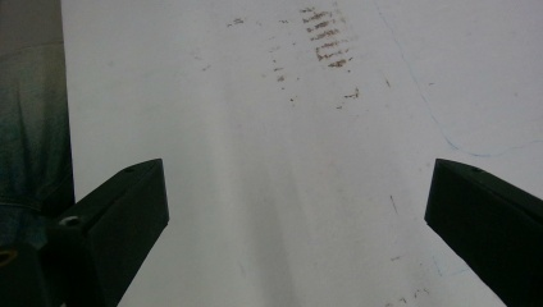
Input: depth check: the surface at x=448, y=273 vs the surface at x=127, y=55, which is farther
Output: surface at x=127, y=55
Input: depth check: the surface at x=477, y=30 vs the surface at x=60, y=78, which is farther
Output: surface at x=60, y=78
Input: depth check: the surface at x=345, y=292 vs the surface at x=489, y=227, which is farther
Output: surface at x=345, y=292
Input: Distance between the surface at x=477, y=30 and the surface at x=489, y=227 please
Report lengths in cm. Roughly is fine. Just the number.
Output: 28
